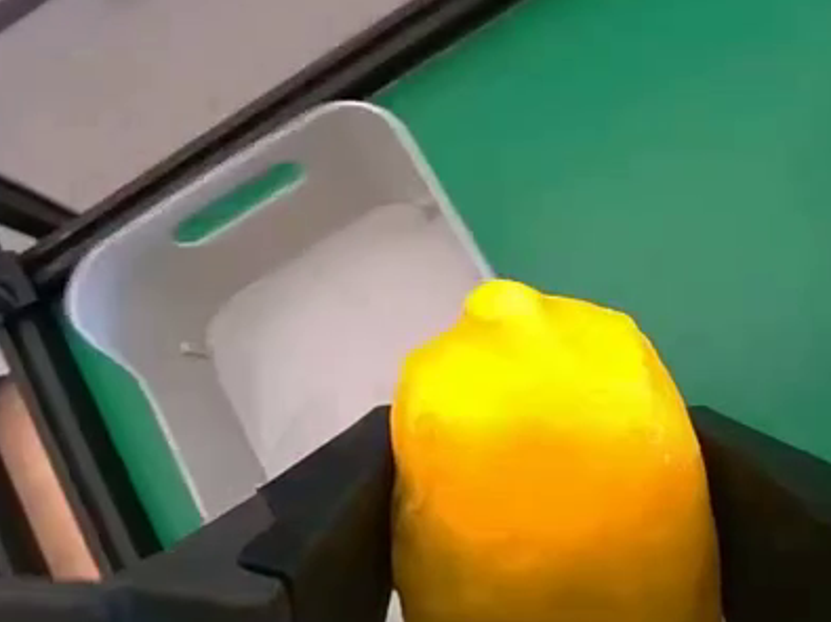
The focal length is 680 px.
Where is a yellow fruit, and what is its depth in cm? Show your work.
Location: (554, 532)
Opposite edges: (397, 493), (706, 488)
Size in pixels = √((706 − 397)² + (493 − 488)²) = 309 px
True size ≈ 4.0 cm
Depth = focal length × true size / size in pixels = 680 × 4.0 / 309 = 8.8 cm
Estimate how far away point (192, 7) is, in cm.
129.8
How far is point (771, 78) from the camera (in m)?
0.304
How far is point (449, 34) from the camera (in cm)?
32.4
